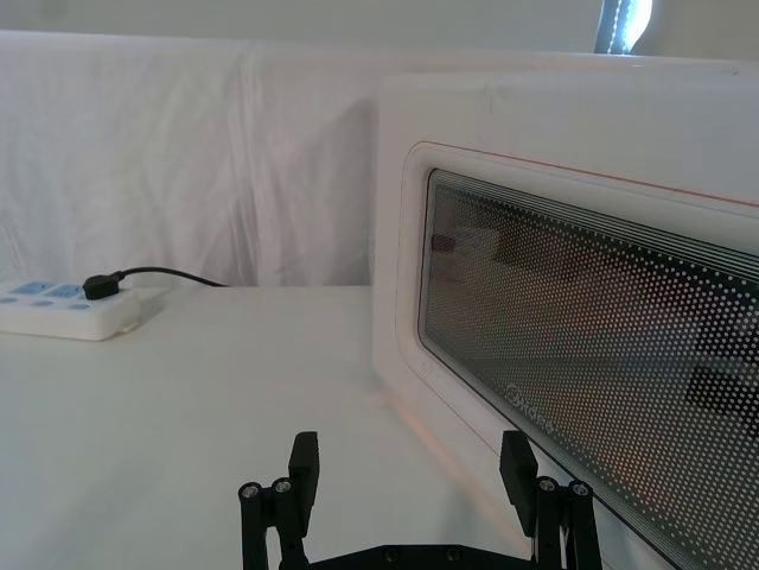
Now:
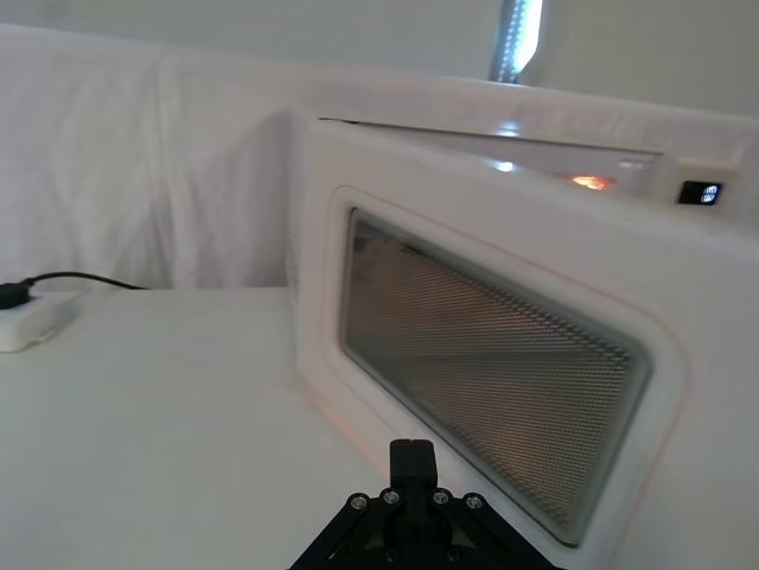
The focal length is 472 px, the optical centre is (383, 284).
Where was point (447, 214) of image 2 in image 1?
[548, 148]
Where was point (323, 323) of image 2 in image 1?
[399, 312]
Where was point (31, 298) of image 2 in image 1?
[119, 290]
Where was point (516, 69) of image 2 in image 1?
[627, 45]
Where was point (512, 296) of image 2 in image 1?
[646, 248]
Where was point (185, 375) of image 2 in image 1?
[255, 370]
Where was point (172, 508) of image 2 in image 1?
[223, 512]
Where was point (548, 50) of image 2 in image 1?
[663, 22]
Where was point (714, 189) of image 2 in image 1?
out of view
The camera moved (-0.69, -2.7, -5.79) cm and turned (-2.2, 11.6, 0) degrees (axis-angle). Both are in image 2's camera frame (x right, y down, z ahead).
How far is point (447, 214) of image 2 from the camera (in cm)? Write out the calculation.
Match in image 1: (548, 148)
Lens distortion: small
Without the rotation = (548, 148) rotated by (2.2, -11.6, 0) degrees = (448, 135)
Shift in y = 135 − 214 = -79 px
Pixels from centre = 135 − 284 = -149 px
Depth = (focal length × move down − pixels from centre × move ahead) / shift = (472 × (-2.7) − (-149) × (-5.79)) / (-79) = (-1274.4 − 862.71) / (-79) = -2137.11 / (-79) = 27.1 cm
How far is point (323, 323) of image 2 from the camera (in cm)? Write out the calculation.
Match in image 1: (399, 312)
Lens distortion: small
Without the rotation = (399, 312) rotated by (2.2, -11.6, 0) degrees = (303, 294)
Shift in y = 294 − 323 = -29 px
Pixels from centre = 294 − 284 = 10 px
Depth = (focal length × move down − pixels from centre × move ahead) / shift = (472 × (-2.7) − 10 × (-5.79)) / (-29) = (-1274.4 − (-57.9)) / (-29) = -1216.5 / (-29) = 41.9 cm
